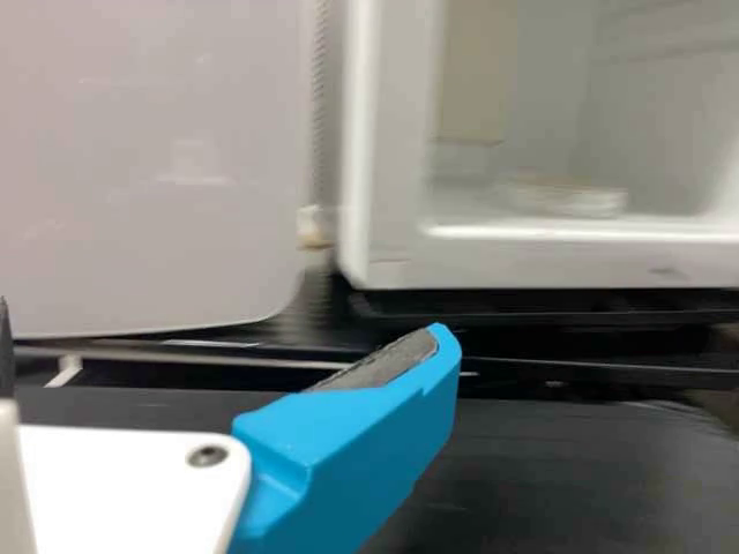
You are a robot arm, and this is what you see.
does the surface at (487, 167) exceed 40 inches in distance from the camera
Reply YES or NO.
NO
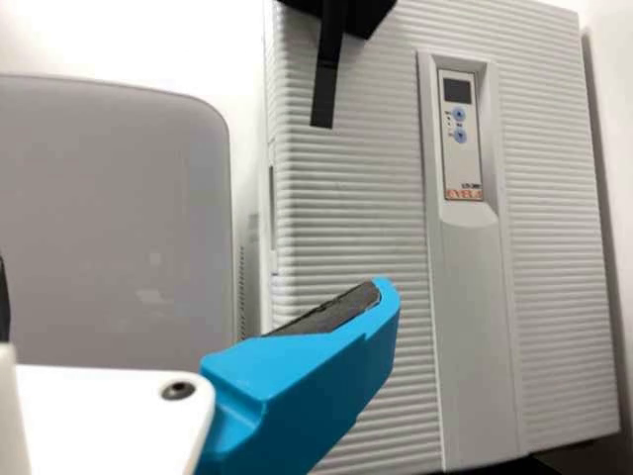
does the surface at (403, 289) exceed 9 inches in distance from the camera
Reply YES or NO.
YES
